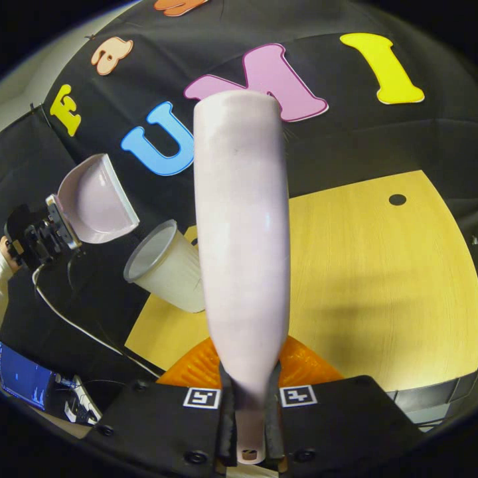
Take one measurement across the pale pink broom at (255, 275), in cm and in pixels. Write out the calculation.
True size ≈ 3.9 cm
Edge pixels: (201, 279), (289, 273)
Size in the image = √((289 - 201)² + (279 - 273)²) = 88 px
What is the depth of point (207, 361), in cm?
9.4
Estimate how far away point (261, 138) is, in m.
0.071
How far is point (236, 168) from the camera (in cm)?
7.2
